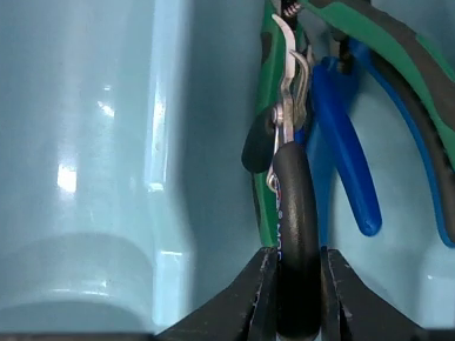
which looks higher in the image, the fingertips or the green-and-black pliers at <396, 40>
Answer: The green-and-black pliers at <396, 40> is higher in the image.
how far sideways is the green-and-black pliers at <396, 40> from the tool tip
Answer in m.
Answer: Close to 0.035 meters to the right.
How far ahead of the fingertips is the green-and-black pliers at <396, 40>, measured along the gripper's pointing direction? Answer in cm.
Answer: Around 7.0 centimeters forward.
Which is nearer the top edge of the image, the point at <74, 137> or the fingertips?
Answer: The point at <74, 137> is closer to the top edge than the fingertips.
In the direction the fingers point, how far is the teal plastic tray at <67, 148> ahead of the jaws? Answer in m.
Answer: Roughly 0.101 meters ahead of the tips.
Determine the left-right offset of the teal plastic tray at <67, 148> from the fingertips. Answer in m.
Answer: Something like 0.127 meters to the left.
